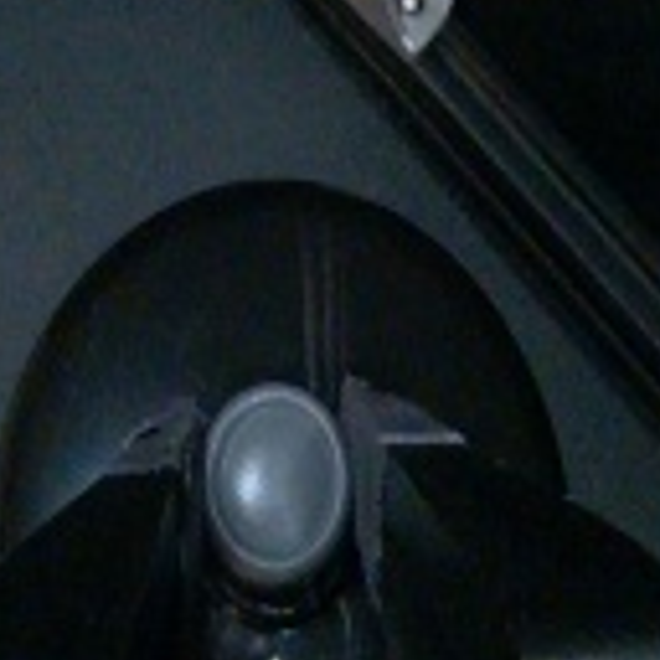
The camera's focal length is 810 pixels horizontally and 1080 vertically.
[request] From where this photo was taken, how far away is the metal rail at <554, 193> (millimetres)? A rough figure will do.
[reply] It's 226 mm away.
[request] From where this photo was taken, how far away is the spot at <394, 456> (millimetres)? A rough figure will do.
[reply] It's 115 mm away.
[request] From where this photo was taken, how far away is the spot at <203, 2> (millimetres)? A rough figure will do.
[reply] It's 248 mm away.
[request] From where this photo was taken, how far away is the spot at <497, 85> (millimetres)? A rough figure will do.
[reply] It's 227 mm away.
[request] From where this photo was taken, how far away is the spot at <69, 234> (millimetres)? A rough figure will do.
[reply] It's 226 mm away.
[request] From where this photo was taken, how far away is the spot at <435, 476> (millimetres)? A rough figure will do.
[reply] It's 108 mm away.
